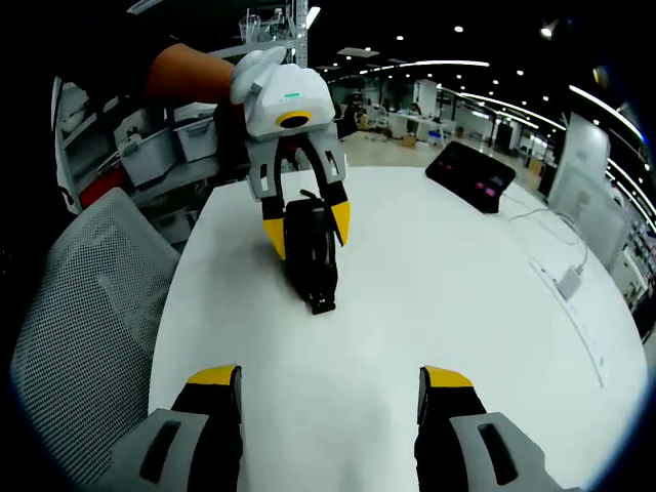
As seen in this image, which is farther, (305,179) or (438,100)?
(438,100)

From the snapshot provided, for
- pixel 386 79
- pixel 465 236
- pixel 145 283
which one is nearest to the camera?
pixel 145 283

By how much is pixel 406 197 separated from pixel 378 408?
0.383 metres

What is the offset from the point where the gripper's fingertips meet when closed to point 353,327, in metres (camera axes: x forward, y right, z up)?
(0.080, 0.018, -0.004)

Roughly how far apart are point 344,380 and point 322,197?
0.182 meters

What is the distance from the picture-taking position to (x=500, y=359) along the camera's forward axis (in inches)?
6.30

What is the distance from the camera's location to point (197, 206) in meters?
1.230

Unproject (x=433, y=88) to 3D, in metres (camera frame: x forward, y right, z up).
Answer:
(3.297, 2.285, 3.823)

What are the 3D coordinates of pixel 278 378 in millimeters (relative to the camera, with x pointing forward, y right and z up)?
(166, -45, -103)

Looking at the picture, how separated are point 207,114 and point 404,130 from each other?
3.696 meters

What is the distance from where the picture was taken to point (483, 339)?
7.12 inches

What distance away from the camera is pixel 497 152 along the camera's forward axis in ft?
11.729

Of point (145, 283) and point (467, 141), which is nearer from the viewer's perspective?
point (145, 283)

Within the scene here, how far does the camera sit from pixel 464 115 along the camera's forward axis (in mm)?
3548

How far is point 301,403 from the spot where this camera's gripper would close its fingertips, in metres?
0.067

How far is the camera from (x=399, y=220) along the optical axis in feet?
1.124

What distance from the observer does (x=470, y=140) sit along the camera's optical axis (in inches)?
149.49

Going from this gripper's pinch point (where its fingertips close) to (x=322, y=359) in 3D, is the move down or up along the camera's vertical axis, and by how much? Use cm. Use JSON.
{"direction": "down", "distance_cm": 2.7}

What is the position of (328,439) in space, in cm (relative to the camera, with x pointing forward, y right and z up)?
(12.6, -0.1, -13.8)

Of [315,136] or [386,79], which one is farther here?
[386,79]

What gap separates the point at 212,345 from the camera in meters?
0.186

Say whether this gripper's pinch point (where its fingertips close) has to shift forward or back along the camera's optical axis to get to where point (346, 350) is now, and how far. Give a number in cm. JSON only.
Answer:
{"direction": "forward", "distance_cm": 6.2}

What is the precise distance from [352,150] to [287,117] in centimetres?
328.0

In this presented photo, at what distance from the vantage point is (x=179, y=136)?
0.866m

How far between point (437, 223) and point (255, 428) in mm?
378

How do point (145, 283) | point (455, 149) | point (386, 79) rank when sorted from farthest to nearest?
point (386, 79) > point (455, 149) > point (145, 283)

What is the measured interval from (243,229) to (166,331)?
0.208 m
